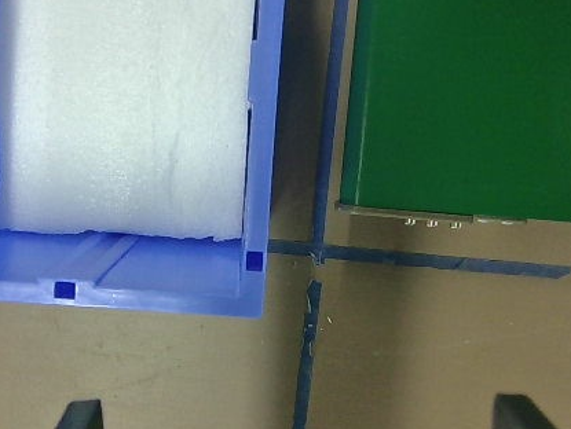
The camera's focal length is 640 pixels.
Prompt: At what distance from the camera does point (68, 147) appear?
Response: Roughly 0.410 metres.

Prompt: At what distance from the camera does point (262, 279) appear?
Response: Roughly 0.324 metres.

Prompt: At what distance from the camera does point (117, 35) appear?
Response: Roughly 0.403 metres.

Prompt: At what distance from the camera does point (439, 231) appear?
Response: Roughly 0.466 metres.

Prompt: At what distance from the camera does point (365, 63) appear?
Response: Roughly 0.377 metres.

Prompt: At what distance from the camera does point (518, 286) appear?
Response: Roughly 0.475 metres.

